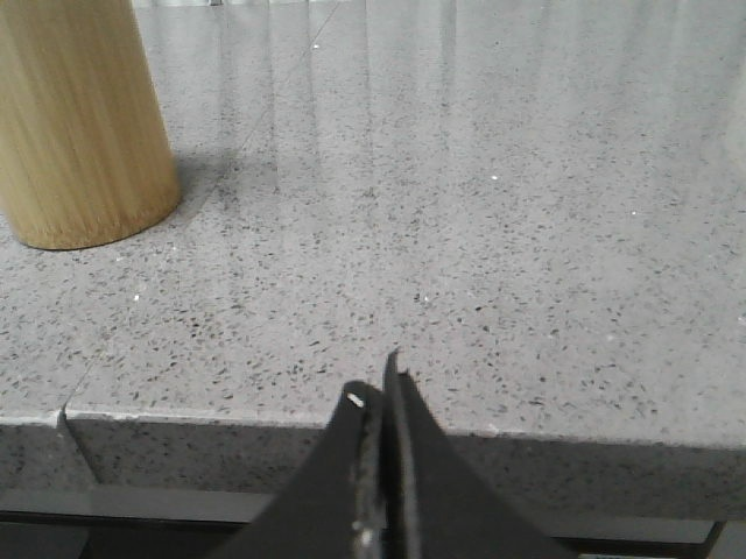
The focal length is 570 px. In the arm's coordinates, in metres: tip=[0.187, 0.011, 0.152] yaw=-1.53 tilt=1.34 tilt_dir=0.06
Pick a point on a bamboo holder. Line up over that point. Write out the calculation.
Bamboo holder: at (75, 115)
Going straight down, the gripper lands at: (398, 550)
Gap right in the image ≈ -0.121 m
Gap up in the image ≈ 0.148 m
Image right, in the arm's axes = (cos(yaw), sin(yaw)) = (cos(-1.53), sin(-1.53)) = (0.041, -0.999)
Image up, in the arm's axes = (-sin(yaw), cos(yaw)) = (0.999, 0.041)
Move = gap right × image right + gap up × image up = -0.121 × (0.041, -0.999) + 0.148 × (0.999, 0.041) = (0.143, 0.127) m
New position = tip + move = (0.187, 0.011) + (0.143, 0.127) = (0.330, 0.138) m
Length of the move = √(0.143² + 0.127²) = 0.191 m
Lined up to begin with (within 0.02 m)? 0.191 ≥ 0.02, so no
